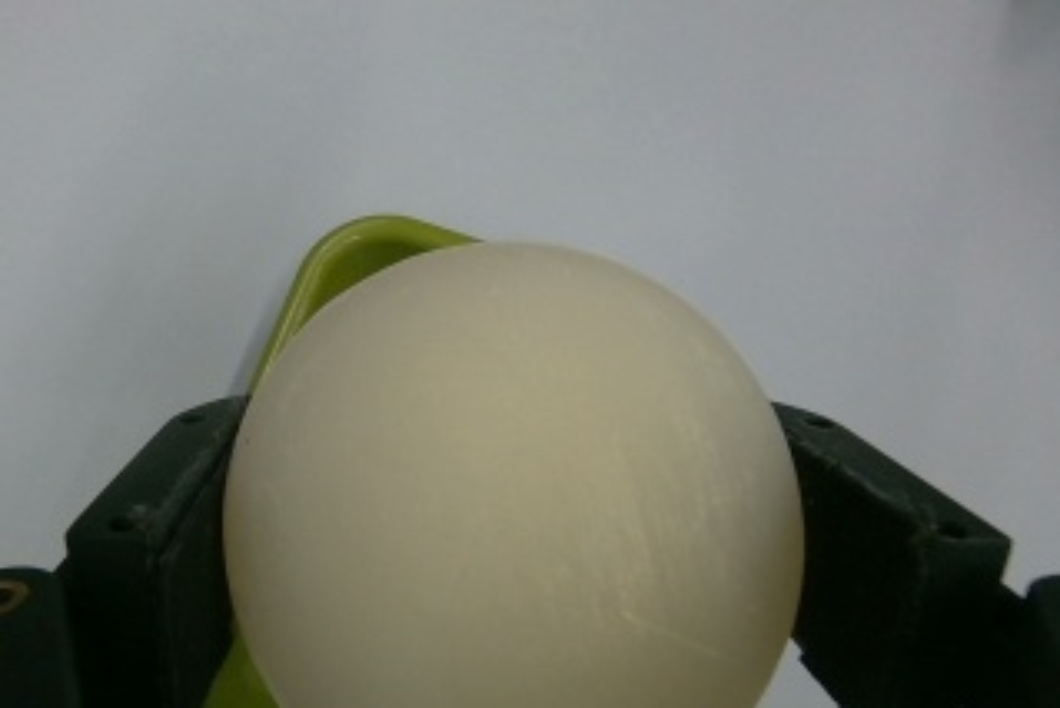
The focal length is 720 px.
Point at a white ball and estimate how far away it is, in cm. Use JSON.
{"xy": [516, 523], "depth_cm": 7.1}
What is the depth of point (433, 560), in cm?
7.1
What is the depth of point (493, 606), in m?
0.071
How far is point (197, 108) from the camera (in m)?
0.218
